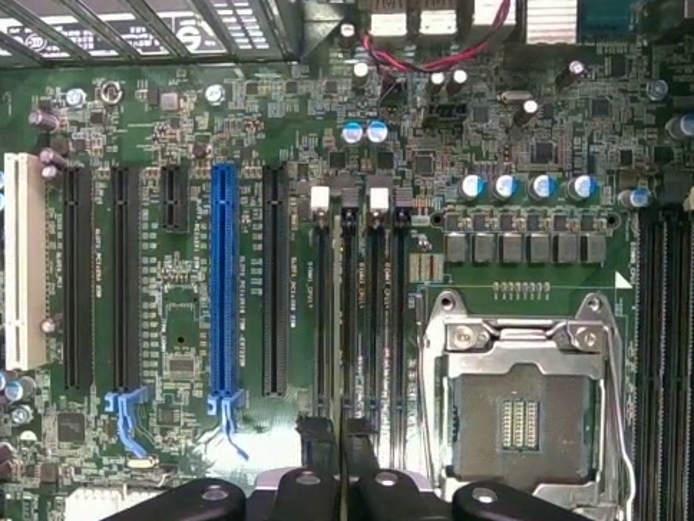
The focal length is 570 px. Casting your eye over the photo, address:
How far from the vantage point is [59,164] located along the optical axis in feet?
0.731

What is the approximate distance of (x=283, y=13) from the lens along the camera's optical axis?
18.9 cm

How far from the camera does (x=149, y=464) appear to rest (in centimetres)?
22.9

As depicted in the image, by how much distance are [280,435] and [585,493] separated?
0.121m

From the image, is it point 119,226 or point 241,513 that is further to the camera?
point 119,226

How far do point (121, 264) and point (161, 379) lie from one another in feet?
0.165

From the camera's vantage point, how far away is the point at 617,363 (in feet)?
0.733

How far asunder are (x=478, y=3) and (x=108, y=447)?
22.4 centimetres

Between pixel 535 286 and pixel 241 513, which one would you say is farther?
pixel 535 286

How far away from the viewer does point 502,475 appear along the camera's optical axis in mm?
224

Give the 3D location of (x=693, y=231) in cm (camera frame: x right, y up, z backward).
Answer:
(13.1, 1.1, -22.1)

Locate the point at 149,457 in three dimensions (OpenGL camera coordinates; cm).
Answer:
(-8.2, -8.2, -23.0)

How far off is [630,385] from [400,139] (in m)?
0.132

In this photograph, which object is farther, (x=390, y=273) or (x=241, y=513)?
(x=390, y=273)

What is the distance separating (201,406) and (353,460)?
122 mm

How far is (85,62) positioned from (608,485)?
26.9cm

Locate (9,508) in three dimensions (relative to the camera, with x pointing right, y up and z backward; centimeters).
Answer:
(-14.5, -10.7, -23.2)

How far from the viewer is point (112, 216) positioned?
0.226m

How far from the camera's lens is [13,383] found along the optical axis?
0.730ft

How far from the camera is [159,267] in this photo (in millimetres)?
229

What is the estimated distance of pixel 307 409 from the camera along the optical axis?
0.746ft
